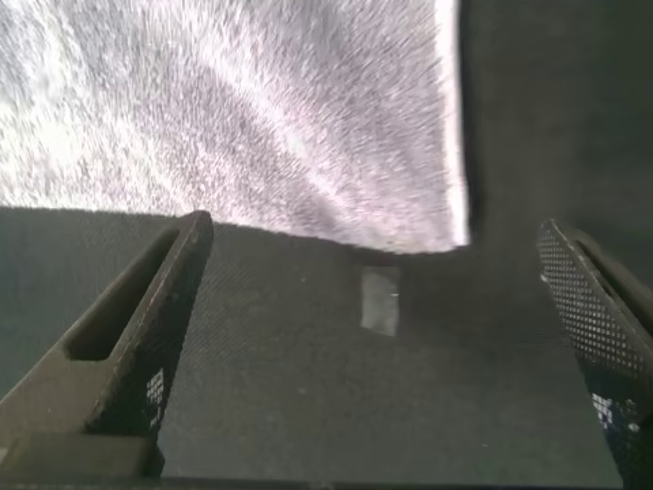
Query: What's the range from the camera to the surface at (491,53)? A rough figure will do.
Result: The surface at (491,53) appears at a camera distance of 13 cm.
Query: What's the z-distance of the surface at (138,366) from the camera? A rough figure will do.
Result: Measured from the camera, the surface at (138,366) is 8 cm away.
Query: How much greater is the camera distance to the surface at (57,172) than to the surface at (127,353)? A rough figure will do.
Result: Measured from the camera, the surface at (57,172) sits behind the surface at (127,353) by 10 cm.
